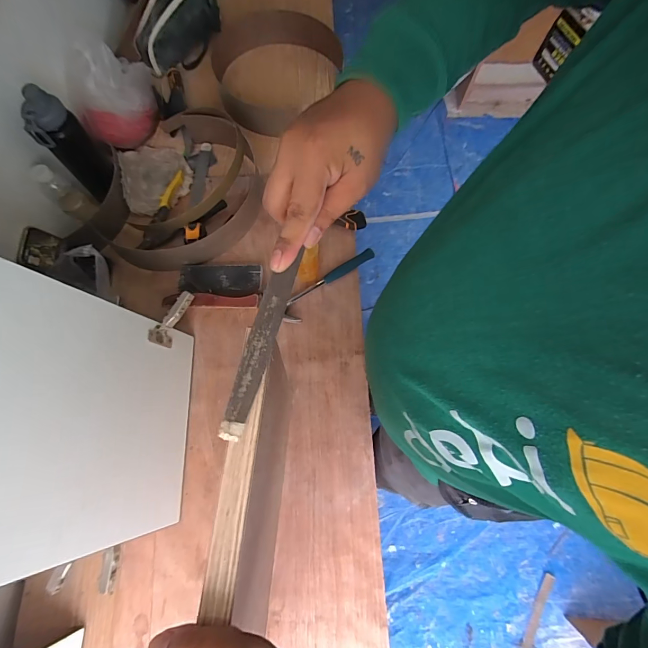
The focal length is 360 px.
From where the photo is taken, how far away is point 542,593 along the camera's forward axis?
115.5 cm

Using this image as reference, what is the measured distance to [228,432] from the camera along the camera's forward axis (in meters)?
0.235

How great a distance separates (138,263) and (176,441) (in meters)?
0.386

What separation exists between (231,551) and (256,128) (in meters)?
0.924

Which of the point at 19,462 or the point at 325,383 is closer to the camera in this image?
the point at 19,462

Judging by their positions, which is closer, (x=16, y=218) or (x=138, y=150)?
(x=16, y=218)

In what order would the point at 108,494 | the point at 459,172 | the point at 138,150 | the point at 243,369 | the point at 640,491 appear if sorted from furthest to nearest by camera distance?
the point at 459,172
the point at 138,150
the point at 108,494
the point at 243,369
the point at 640,491

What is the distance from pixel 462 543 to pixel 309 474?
835 millimetres

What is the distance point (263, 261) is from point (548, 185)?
65.0 centimetres

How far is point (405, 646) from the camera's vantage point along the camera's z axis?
1072 mm

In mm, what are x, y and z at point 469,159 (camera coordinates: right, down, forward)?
(658, -747, 1618)

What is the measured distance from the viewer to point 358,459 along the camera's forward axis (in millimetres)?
679

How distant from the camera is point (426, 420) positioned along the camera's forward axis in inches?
11.77

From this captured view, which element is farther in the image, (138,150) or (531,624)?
(531,624)

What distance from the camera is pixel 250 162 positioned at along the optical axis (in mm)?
865

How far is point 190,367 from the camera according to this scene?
28.46 inches

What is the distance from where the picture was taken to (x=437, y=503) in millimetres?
588

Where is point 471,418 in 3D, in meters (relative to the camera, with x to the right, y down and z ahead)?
(0.103, 0.066, 0.250)

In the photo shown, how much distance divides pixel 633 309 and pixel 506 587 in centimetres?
139.1

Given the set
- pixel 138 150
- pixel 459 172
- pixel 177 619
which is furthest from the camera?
pixel 459 172

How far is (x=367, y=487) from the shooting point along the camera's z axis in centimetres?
66.3

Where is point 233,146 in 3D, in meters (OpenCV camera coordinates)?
(-0.229, -0.449, 0.902)

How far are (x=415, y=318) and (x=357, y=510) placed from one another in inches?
19.30
